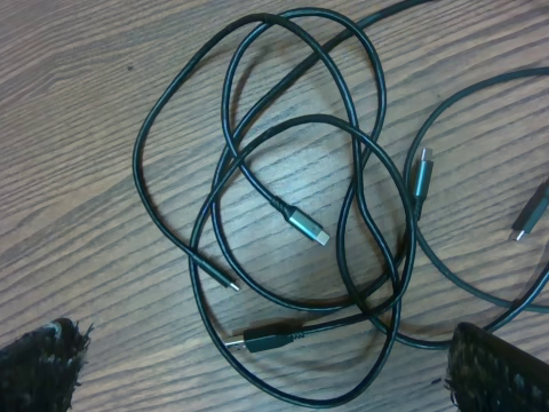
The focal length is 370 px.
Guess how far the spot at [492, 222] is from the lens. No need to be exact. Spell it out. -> Nine inches.
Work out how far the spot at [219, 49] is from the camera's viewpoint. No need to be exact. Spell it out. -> Ten inches.
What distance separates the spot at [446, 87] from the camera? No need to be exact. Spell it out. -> Nine inches.
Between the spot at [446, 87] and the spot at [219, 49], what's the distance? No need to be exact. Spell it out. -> Six inches.
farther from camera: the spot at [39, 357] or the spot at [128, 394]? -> The spot at [128, 394].
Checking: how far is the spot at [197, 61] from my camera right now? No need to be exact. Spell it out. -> Ten inches.
